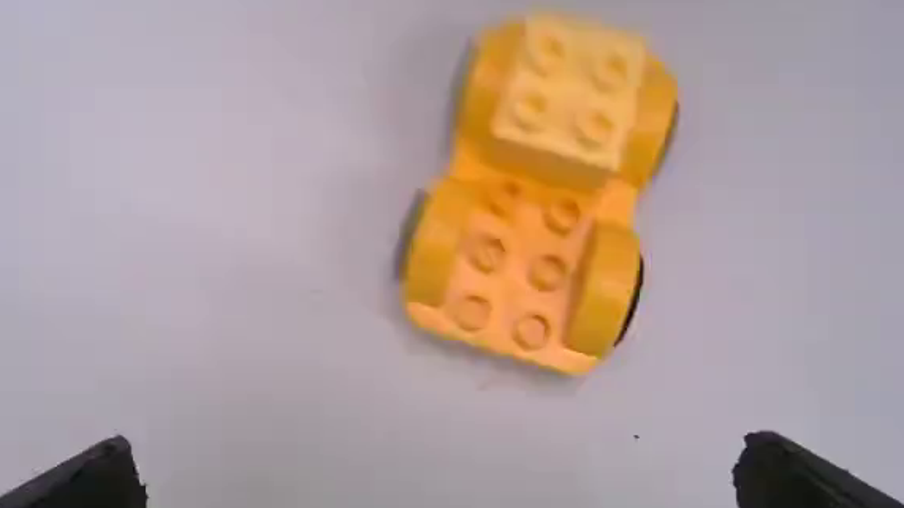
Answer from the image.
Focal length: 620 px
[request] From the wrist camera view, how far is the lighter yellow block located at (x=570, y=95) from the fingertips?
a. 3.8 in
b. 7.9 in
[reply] a.
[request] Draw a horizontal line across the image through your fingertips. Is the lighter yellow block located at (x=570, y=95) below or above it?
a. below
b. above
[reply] b.
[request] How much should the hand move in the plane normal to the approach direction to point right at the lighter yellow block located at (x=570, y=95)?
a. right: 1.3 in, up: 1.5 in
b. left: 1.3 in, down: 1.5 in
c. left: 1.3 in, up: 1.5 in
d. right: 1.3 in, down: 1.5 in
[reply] a.
